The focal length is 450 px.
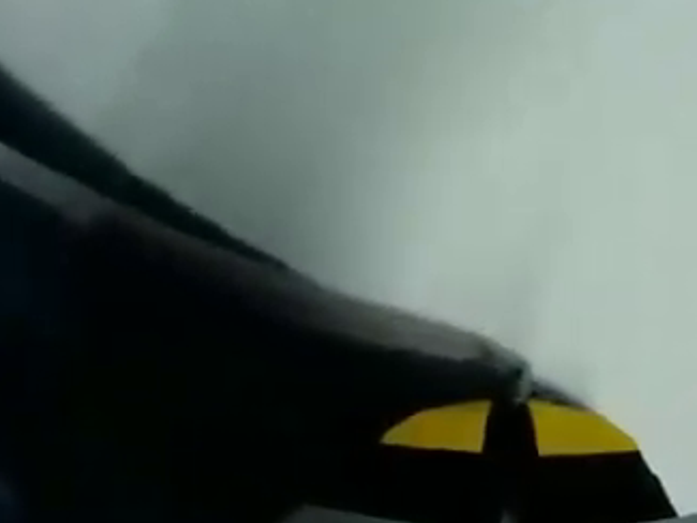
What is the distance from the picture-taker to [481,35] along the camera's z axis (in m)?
0.139

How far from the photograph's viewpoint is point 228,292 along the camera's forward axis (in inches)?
4.97

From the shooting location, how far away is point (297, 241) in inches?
5.26

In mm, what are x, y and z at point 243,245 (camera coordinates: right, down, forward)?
(-32, -4, 134)

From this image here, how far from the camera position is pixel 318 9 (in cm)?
13.7

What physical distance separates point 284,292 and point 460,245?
5.5 cm

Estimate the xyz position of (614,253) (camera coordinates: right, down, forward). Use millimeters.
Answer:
(91, -1, 138)

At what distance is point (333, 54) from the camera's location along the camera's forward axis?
0.450 ft

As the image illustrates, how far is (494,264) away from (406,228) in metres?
0.030

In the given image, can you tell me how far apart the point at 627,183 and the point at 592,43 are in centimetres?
5.8

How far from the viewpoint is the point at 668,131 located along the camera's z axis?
5.55 inches

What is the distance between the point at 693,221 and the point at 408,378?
12.7 cm

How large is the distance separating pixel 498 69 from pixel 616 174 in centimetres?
5.8

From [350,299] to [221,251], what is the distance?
41 mm

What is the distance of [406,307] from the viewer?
0.134m

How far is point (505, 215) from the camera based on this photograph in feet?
0.449

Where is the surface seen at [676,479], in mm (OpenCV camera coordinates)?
(121, 96, 134)

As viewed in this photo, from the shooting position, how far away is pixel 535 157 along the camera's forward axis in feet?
0.453
